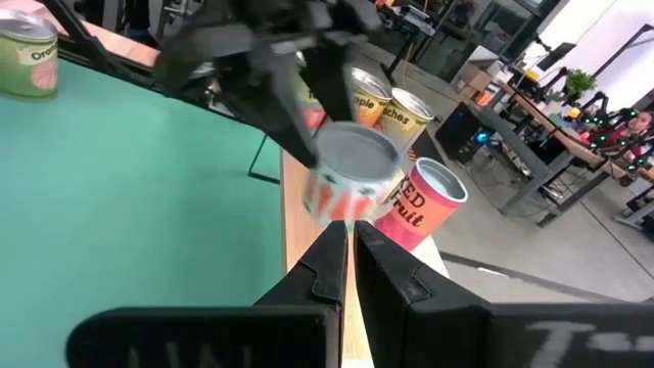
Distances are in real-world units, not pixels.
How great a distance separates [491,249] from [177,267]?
8.348ft

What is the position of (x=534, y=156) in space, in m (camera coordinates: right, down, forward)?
(1.849, -0.203, 2.893)

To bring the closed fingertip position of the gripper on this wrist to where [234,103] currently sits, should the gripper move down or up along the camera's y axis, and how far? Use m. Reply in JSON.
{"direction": "up", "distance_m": 0.068}

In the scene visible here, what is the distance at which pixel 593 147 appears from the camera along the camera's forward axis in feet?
8.797

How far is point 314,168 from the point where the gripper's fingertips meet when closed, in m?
0.123

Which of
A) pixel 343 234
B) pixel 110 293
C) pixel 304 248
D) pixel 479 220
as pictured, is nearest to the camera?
pixel 343 234

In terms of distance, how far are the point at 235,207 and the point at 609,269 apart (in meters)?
4.054

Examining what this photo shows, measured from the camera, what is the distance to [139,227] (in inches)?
15.79

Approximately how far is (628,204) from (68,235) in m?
6.271

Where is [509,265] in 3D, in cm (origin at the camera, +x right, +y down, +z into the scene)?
(135.9, 62.8, 242.2)

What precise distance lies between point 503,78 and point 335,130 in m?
4.047

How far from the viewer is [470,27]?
4309mm

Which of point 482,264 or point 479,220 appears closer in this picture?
point 482,264

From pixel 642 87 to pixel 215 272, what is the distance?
14.757 ft

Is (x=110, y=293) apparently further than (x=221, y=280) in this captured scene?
No

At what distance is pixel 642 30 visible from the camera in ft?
10.156

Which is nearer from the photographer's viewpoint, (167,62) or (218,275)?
(167,62)

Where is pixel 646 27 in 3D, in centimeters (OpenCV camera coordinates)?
(302.1, -143.3, 309.1)

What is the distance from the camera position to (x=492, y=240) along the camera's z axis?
2574mm

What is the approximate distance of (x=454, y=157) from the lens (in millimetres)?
3337

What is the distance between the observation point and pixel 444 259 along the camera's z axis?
2.109 meters

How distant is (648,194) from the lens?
4481 millimetres

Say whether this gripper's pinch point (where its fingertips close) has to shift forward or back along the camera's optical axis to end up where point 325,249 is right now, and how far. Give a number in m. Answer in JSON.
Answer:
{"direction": "back", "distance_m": 0.027}

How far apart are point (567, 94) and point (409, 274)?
12.038ft

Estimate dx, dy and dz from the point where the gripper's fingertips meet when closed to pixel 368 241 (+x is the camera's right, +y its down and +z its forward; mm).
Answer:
(1, -2, -22)

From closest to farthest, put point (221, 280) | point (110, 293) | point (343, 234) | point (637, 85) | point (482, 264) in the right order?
point (343, 234) → point (110, 293) → point (221, 280) → point (482, 264) → point (637, 85)

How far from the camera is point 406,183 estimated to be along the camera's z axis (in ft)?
1.129
